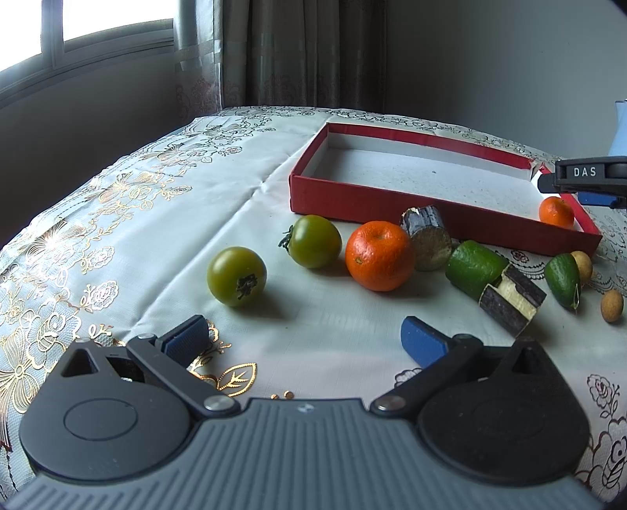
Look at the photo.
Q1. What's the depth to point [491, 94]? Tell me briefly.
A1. Point [491, 94] appears at a camera distance of 88.1 centimetres.

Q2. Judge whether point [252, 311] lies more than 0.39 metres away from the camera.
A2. No.

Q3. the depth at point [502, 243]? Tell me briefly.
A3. The camera is separated from point [502, 243] by 20.9 centimetres.

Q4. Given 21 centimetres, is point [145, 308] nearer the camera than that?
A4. Yes.

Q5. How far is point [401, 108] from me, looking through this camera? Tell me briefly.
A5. In this image, the depth of point [401, 108] is roughly 119.3 centimetres.

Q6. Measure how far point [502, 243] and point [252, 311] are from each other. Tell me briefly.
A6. The distance separating point [502, 243] and point [252, 311] is roughly 20.9 centimetres.

